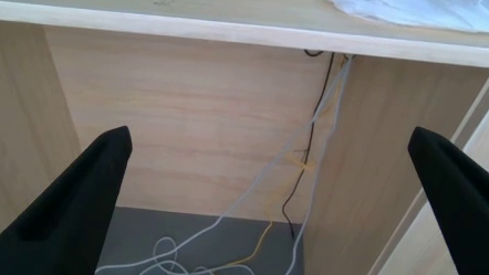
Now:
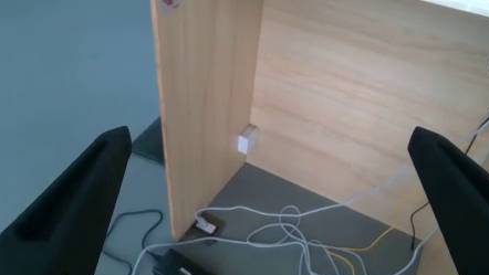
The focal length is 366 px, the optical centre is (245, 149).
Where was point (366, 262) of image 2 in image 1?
[256, 270]
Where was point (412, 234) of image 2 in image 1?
[288, 222]
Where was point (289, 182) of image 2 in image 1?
[155, 212]
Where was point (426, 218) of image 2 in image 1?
[297, 204]
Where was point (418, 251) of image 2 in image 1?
[300, 236]
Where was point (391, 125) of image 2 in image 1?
[234, 129]
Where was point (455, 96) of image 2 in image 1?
[284, 87]
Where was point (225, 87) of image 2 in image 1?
[28, 144]
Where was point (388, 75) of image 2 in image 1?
[214, 81]
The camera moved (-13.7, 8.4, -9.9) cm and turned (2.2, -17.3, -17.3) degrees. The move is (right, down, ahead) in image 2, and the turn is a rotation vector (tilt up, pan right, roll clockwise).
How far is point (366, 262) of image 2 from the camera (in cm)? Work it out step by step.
Same point in image 1: (256, 270)
Lens distortion: small
Without the rotation = (256, 270) rotated by (-2.2, 17.3, 17.3) degrees = (328, 306)
Parallax in y = 306 - 262 = 44 px
Pixels from centre = 306 - 149 = 157 px
Depth = (focal length * move down - pixels from centre * move ahead) / parallax = (366 * 8.4 - 157 * (-9.9)) / 44 = (3074.4 - (-1554.3)) / 44 = 4628.7 / 44 = 105.2 cm
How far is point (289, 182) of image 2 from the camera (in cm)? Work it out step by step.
Same point in image 1: (155, 212)
Lens distortion: small
Without the rotation = (155, 212) rotated by (-2.2, 17.3, 17.3) degrees = (249, 212)
Parallax in x = 249 - 289 = -40 px
Pixels from centre = 249 - 245 = 4 px
Depth = (focal length * move right - pixels from centre * move ahead) / parallax = (366 * (-13.7) - 4 * (-9.9)) / (-40) = (-5014.2 - (-39.6)) / (-40) = -4974.6 / (-40) = 124.4 cm
